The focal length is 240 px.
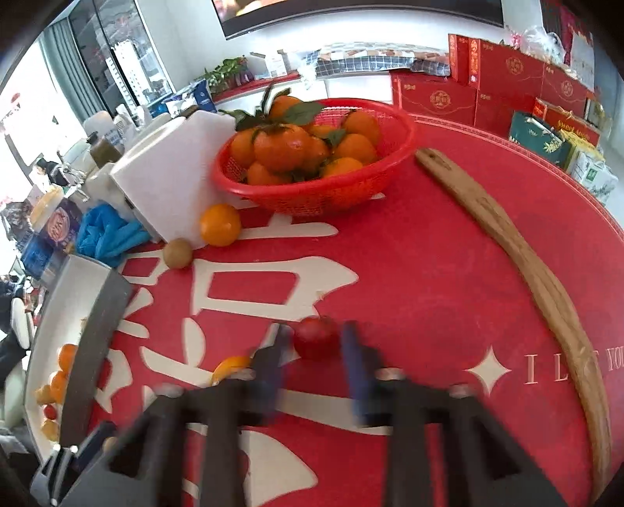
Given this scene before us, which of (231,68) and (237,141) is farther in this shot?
(231,68)

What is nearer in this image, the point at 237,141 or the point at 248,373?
the point at 248,373

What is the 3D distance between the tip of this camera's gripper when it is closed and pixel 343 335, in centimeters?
2.2

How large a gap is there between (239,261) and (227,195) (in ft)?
0.22

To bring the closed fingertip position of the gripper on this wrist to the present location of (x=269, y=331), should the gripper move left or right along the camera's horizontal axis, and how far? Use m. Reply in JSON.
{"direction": "left", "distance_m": 0.027}

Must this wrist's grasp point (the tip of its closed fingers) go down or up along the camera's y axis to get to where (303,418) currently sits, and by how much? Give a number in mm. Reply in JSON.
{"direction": "down", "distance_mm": 41}

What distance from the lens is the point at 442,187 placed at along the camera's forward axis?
0.17 m

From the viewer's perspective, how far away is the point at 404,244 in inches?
5.96

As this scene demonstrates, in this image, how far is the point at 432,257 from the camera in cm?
14.1

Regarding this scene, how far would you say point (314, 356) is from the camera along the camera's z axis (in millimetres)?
120

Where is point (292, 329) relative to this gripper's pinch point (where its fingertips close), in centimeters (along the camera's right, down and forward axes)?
(-1.3, 0.0, 0.5)

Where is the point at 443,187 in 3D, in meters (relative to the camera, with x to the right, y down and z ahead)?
(0.109, -0.066, 0.174)

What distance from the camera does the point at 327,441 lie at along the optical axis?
0.10 meters

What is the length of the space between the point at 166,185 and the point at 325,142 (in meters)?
0.13

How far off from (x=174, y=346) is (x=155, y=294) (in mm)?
59

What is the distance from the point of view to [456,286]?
0.13 meters

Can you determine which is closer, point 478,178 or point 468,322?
point 468,322

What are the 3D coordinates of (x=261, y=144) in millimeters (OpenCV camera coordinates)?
(-36, -83, 148)

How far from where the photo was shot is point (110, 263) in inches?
8.16

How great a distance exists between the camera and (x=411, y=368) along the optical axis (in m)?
0.11

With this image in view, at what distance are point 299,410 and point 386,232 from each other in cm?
12.5

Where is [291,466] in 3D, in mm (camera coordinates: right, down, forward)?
(-11, 101, 90)

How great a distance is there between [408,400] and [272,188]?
12.1cm

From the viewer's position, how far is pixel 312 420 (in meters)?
0.10

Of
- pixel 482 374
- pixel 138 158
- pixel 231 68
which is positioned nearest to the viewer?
pixel 482 374

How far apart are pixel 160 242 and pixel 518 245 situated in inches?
12.39

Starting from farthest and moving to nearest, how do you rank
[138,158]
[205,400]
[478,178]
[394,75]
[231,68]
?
[231,68] > [394,75] > [478,178] > [138,158] > [205,400]
